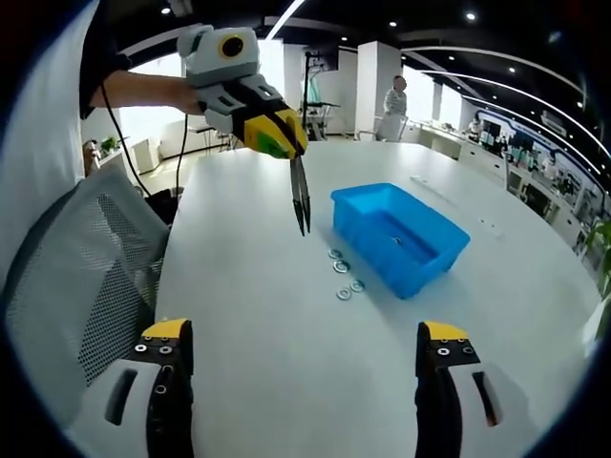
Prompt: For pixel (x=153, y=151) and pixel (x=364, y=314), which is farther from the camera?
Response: Pixel (x=153, y=151).

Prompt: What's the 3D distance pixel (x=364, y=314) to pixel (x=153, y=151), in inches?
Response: 178.8 in.

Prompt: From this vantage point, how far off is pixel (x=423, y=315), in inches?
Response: 6.8 in.

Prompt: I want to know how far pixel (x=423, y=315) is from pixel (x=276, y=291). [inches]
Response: 6.2 in.

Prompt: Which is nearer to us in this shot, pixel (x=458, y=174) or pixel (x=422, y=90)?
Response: Pixel (x=458, y=174).

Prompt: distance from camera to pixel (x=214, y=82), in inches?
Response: 5.8 in.

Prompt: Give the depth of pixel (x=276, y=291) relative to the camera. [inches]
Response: 7.9 in.

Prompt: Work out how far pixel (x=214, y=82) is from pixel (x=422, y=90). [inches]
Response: 233.6 in.

